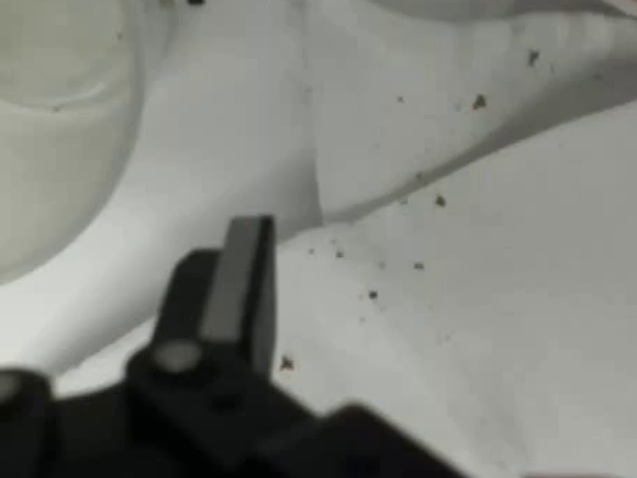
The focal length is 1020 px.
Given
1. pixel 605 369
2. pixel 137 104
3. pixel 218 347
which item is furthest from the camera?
pixel 605 369

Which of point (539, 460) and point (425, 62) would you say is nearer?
point (425, 62)

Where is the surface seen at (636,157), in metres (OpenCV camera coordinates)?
(0.071, -0.018, 0.225)

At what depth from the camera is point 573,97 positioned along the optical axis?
23.4 cm

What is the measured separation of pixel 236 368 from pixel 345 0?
0.450 ft

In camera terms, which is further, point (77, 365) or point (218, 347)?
point (77, 365)

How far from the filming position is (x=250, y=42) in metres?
0.252

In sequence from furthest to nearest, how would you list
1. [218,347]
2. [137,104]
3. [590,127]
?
1. [590,127]
2. [137,104]
3. [218,347]

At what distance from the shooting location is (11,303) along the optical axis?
282 millimetres

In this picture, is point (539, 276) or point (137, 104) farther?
point (539, 276)

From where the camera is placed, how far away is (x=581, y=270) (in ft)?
0.810

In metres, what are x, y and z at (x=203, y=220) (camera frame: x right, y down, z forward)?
(-0.030, -0.005, 0.270)

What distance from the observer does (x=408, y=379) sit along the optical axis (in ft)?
0.918

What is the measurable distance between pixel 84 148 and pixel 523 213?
103mm

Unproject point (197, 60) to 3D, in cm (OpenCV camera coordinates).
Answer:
(-3.0, -4.5, 25.5)

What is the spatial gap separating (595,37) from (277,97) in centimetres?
8.0

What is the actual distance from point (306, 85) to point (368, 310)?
0.062 meters

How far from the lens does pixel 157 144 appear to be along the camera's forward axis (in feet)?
0.863

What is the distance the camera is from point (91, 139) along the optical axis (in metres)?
0.231

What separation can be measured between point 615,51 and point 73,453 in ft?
0.531

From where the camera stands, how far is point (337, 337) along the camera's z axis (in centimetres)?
27.5

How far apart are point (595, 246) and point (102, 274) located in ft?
0.420

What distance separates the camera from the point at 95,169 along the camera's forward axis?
0.197 metres
